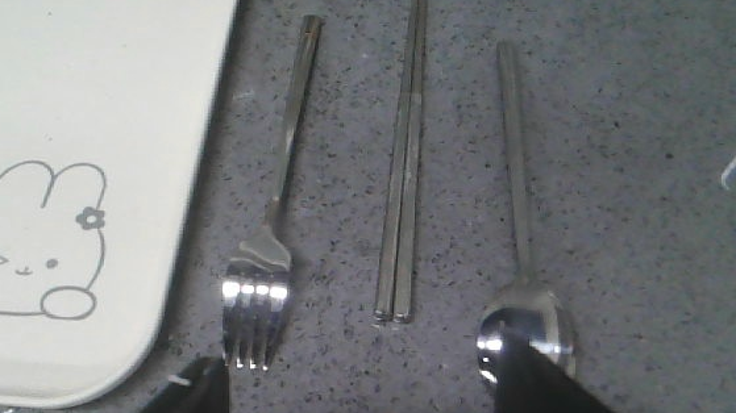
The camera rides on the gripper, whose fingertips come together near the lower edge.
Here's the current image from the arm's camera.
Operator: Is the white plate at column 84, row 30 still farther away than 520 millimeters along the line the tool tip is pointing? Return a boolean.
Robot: False
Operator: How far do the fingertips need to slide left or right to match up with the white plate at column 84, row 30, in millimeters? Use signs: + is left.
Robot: +139
